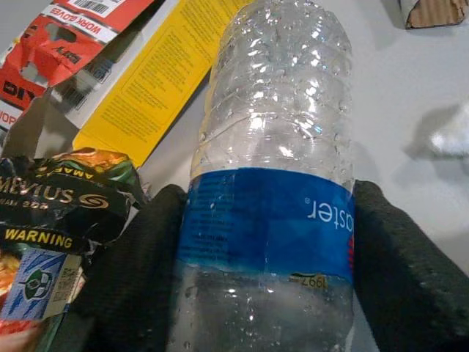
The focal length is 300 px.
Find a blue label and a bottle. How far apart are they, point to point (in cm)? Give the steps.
Blue label: at (254, 220), depth ~ 6.7 cm
Bottle: at (264, 265), depth ~ 6.4 cm
Gap across the image ~ 1.0 cm
Depth gap = 6.7 - 6.4 = 0.3 cm
Total distance = sqrt(gap across the image**2 + depth gap**2) = sqrt(1.0**2 + 0.3**2) = 1.0 cm
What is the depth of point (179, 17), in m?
0.129
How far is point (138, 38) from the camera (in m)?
0.123
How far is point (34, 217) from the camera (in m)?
0.090
